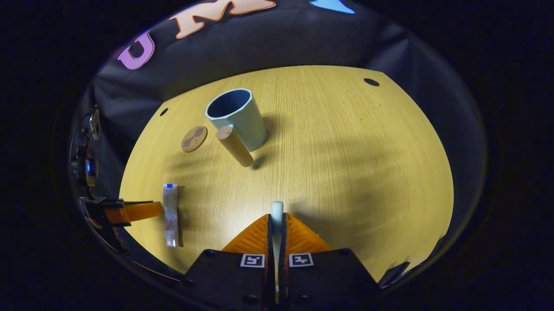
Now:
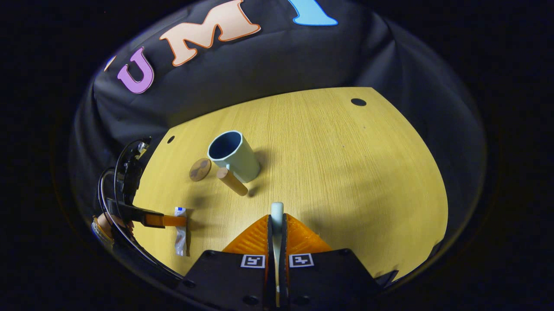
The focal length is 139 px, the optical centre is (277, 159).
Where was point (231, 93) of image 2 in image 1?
[234, 63]
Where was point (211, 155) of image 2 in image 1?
[210, 114]
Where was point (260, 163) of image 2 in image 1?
[267, 129]
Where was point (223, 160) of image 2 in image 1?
[226, 118]
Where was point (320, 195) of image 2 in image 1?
[340, 168]
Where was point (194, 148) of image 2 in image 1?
[189, 118]
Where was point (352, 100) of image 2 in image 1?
[365, 79]
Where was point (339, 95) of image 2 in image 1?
[351, 73]
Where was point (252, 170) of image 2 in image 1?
[258, 136]
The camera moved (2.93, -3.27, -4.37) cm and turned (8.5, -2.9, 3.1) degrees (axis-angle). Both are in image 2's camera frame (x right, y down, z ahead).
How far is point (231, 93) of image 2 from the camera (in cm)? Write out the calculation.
In image 1: (234, 63)
Lens distortion: too large to triangulate
Depth ≈ 50.2 cm
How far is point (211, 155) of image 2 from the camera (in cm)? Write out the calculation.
In image 1: (210, 114)
Lens distortion: too large to triangulate
Depth ≈ 23.7 cm
